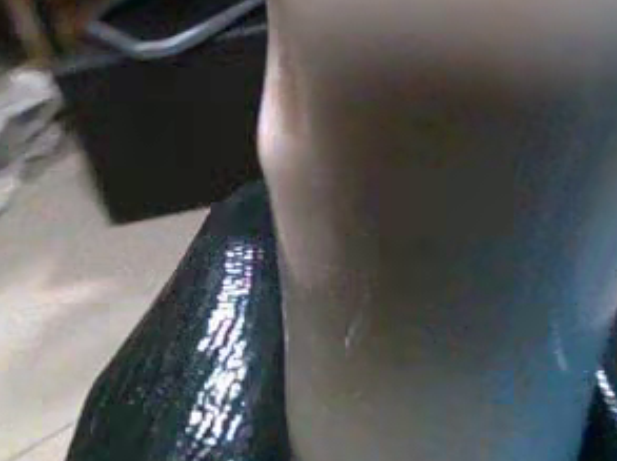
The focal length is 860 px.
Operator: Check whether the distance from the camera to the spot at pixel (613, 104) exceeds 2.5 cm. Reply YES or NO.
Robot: YES
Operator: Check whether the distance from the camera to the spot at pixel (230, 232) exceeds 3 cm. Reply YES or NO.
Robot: YES
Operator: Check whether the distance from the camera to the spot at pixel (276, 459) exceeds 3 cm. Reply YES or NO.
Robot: YES
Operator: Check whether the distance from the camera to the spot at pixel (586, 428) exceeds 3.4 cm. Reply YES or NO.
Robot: YES
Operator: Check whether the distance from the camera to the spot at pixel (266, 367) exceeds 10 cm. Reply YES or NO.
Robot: NO
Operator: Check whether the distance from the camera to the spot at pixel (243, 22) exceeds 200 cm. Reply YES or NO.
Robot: NO
